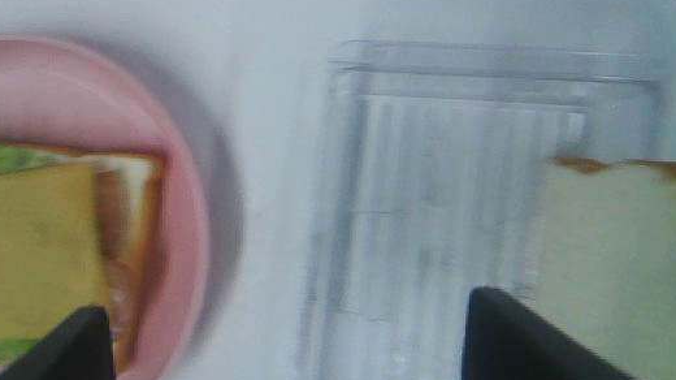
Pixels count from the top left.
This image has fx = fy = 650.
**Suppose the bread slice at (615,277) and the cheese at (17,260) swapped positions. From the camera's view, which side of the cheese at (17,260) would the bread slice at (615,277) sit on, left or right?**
Left.

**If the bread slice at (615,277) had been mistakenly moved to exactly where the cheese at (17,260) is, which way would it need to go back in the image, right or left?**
Right.

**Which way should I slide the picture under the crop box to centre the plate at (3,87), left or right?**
Right.

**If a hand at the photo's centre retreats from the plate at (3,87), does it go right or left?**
Right.

